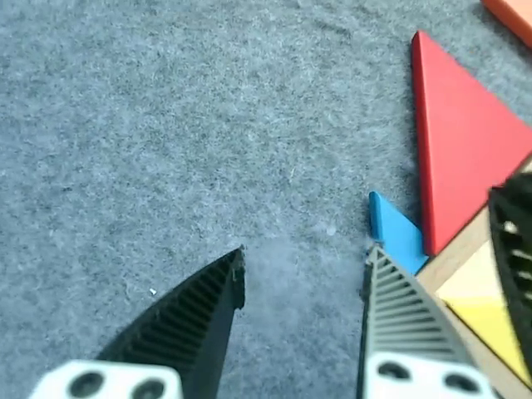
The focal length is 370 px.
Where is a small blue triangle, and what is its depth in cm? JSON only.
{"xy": [397, 237], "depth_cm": 15.4}
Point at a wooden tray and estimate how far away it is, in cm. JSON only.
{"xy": [455, 256], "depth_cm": 15.1}
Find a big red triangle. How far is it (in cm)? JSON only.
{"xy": [461, 150], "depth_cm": 15.4}
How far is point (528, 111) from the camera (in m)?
0.16
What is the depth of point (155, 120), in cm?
17.3
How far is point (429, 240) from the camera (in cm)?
15.2
